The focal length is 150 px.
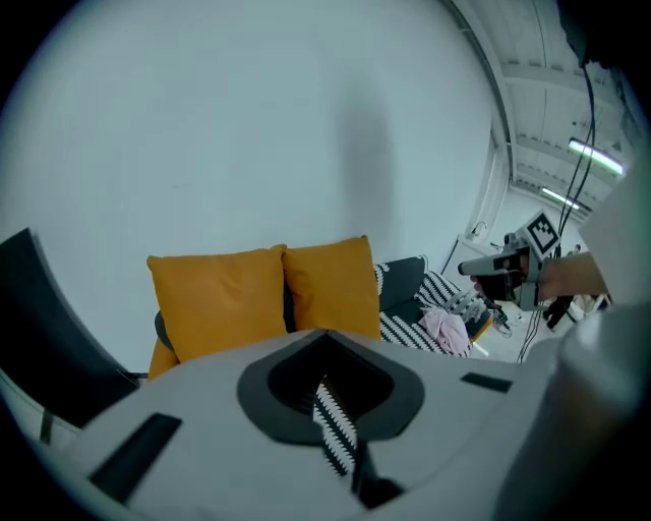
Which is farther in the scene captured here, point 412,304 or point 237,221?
point 412,304

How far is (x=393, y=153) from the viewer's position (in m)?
0.55

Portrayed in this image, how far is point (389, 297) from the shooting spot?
2.850 ft

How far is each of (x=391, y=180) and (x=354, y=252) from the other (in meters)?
0.38

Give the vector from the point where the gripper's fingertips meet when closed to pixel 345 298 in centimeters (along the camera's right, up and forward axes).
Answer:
(6.6, -9.0, 41.1)

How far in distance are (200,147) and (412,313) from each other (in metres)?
1.26

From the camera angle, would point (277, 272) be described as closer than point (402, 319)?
Yes

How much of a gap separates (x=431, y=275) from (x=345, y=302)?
897 mm

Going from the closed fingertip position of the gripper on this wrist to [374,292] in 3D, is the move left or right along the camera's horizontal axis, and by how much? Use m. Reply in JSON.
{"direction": "right", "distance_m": 0.203}

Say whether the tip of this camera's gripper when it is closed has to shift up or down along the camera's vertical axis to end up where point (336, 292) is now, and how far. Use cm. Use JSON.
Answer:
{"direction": "down", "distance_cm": 6.4}

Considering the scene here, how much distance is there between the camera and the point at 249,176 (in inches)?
14.91

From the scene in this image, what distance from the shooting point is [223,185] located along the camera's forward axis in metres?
0.36

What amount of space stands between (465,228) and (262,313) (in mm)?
2182

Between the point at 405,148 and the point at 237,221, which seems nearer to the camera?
the point at 237,221

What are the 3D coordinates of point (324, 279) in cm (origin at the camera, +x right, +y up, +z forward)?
(0.3, -7.0, 48.6)

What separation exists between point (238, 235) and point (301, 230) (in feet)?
0.69

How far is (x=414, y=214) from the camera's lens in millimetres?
803

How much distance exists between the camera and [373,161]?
0.53m

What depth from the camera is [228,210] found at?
0.39 m

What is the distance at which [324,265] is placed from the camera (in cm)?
49.5

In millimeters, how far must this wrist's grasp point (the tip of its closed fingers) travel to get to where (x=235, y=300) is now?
318

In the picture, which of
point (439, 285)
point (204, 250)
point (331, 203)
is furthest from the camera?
point (439, 285)

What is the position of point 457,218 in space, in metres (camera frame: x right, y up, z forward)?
(1.266, 0.374, 1.172)

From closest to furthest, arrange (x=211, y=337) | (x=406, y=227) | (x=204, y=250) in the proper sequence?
1. (x=211, y=337)
2. (x=204, y=250)
3. (x=406, y=227)

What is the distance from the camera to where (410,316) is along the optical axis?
2.848 feet

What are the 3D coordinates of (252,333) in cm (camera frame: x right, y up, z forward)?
(-18.1, -19.3, 34.7)

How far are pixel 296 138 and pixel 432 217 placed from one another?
39.34 inches
